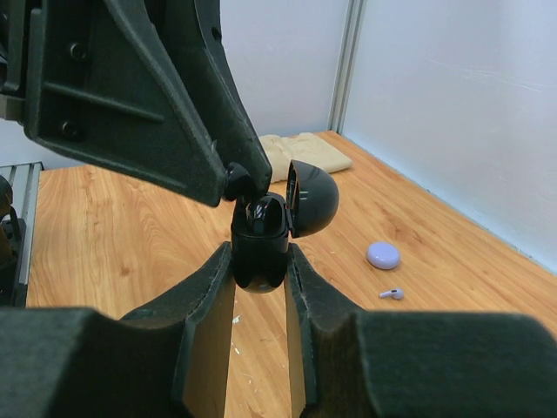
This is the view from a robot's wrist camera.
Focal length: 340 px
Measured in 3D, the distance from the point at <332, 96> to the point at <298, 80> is 12 centimeters.
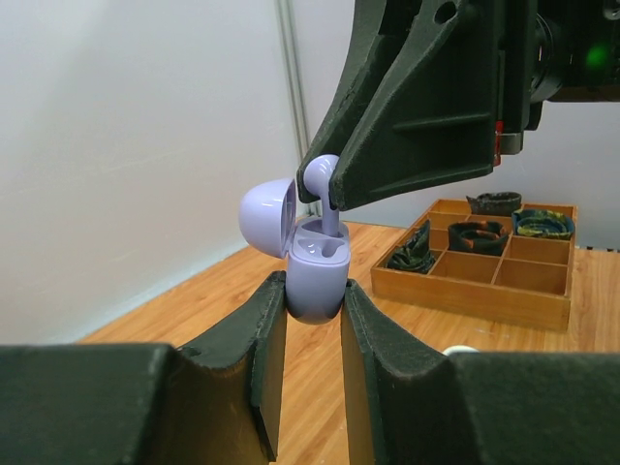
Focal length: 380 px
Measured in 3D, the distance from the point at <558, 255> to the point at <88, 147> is 75 centimeters.
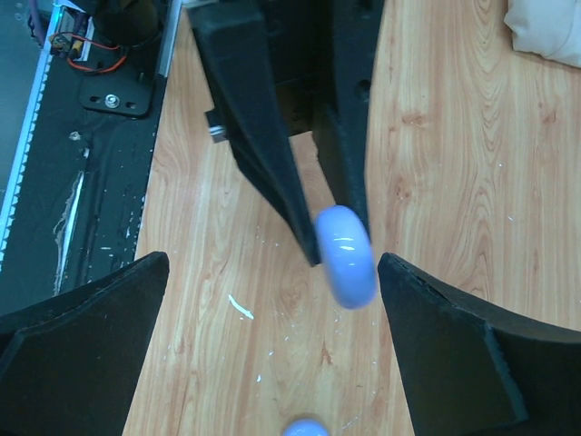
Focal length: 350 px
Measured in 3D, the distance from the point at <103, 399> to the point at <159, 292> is 5 centimeters.
